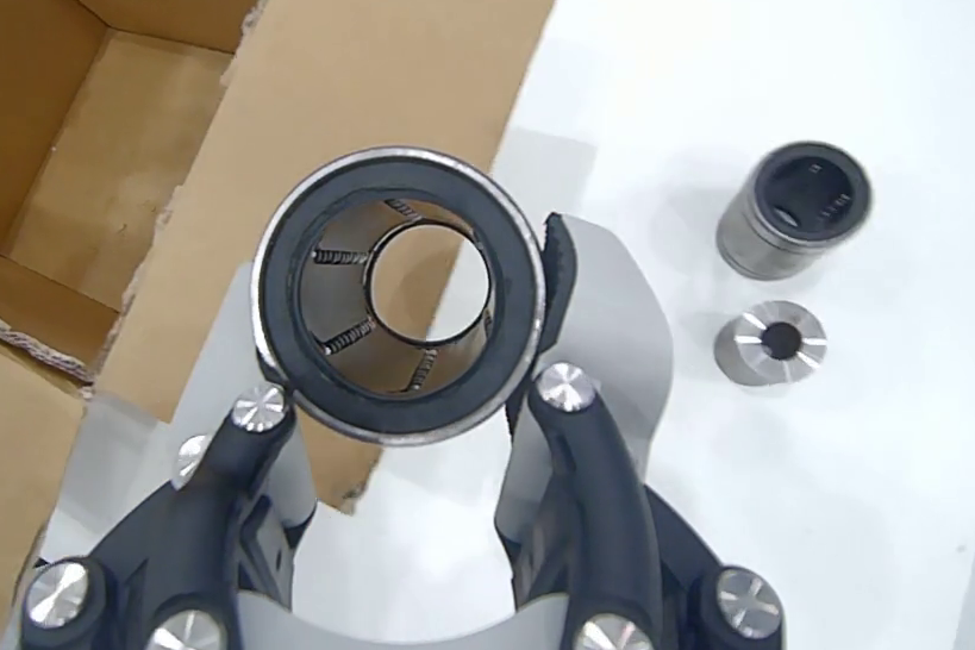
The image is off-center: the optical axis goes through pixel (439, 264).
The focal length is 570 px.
Prompt: I need the 3D location of the bearing in the camera's coordinate frame (x right, y up, z forward). What is it in m?
Response: (-0.020, -0.012, 0.105)

Prompt: With axes x right, y up, z forward, give the vector in m that goes from the camera to the small disc.
Response: (0.161, -0.035, 0.258)

